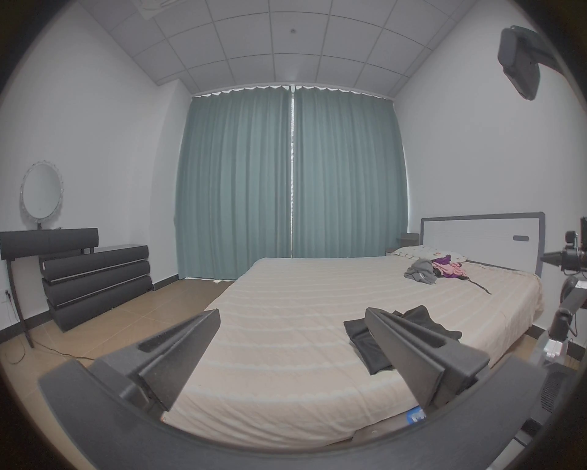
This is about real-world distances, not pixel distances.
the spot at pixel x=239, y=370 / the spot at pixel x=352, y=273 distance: 37.5 inches.
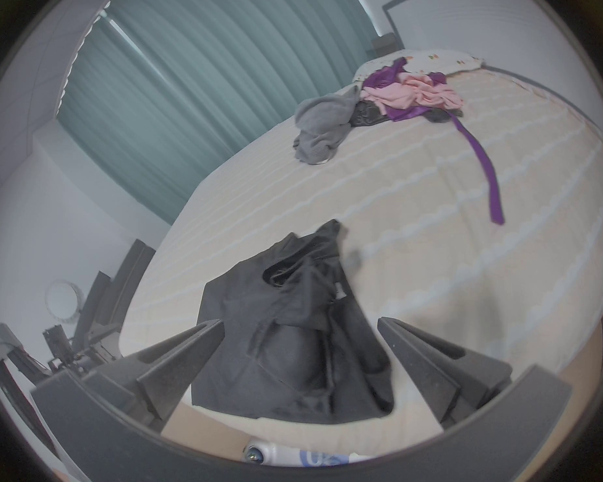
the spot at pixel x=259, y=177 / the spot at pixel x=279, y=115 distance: 45.8 inches.
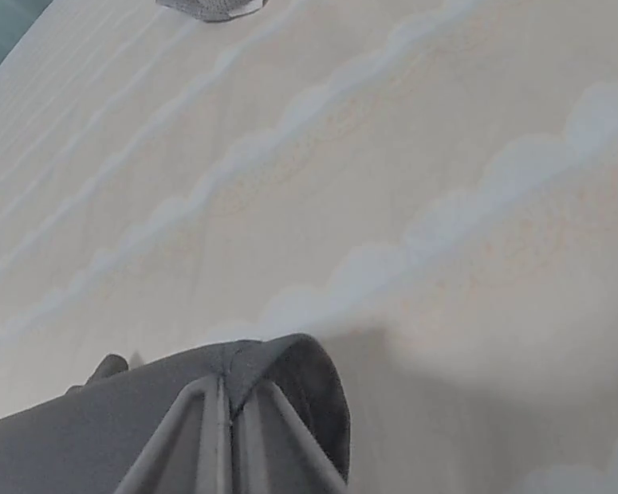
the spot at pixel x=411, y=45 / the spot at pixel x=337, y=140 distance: 1.9 inches.
